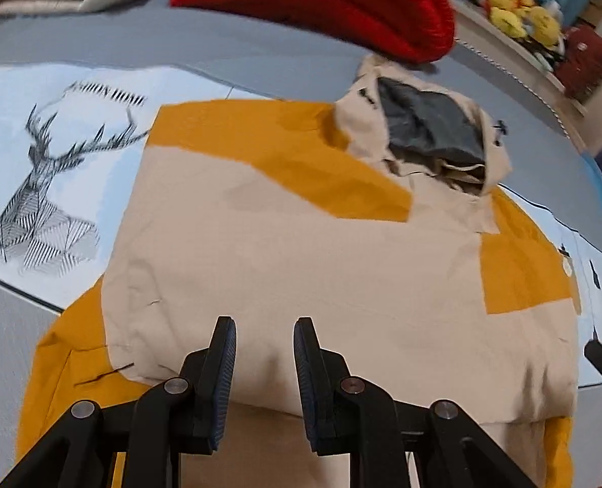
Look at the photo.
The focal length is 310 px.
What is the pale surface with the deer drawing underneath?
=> It is partly underneath the hooded garment that is spread out on top of it.
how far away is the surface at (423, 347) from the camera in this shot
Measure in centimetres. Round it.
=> 24 centimeters.
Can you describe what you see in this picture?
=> A beige and mustard-yellow hooded garment is laid out on a grey surface with a printed deer design, with black gripper fingers in front and a red item and yellow toys at the back.
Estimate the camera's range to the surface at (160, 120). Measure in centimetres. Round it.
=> 27 centimeters.
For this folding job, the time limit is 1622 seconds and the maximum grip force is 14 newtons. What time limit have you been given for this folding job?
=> 1622 seconds
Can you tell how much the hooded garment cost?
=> No, I can't tell its price from the photo.
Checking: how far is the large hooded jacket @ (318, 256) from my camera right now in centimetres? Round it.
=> 25 centimeters.
